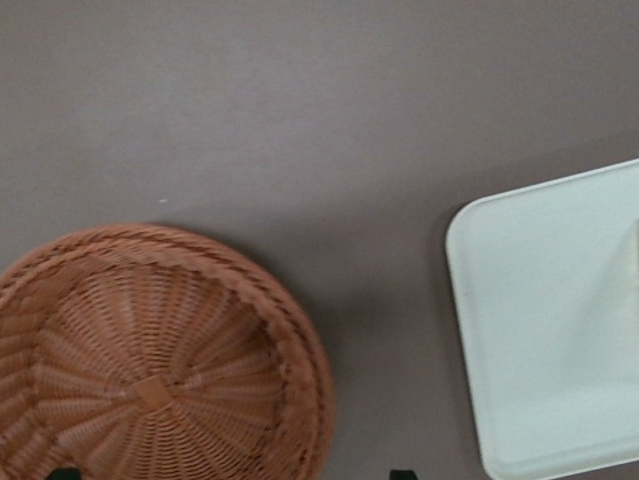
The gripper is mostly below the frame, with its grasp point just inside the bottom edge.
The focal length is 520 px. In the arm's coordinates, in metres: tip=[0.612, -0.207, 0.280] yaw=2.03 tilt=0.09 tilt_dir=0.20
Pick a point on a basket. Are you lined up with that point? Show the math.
Basket: at (148, 390)
Spot straight below the gripper: (266, 307)
Gap right in the picture: about -0.107 m
Gap up in the picture: about -0.089 m
Picture right, in the arm's axes = (cos(yaw), sin(yaw)) = (cos(2.03), sin(2.03)) = (-0.443, 0.896)
Picture up, in the arm's axes = (-sin(yaw), cos(yaw)) = (-0.896, -0.443)
Move = gap right * picture right + gap up * picture up = -0.107 * (-0.443, 0.896) + (-0.089) * (-0.896, -0.443) = (0.127, -0.056) m
Goal = tip + move = (0.612, -0.207) + (0.127, -0.056) = (0.739, -0.263) m
Length of the move = sqrt(0.127^2 + (-0.056)^2) = 0.139 m
Lined up (within 0.02 m)? 0.139 >= 0.02, so no
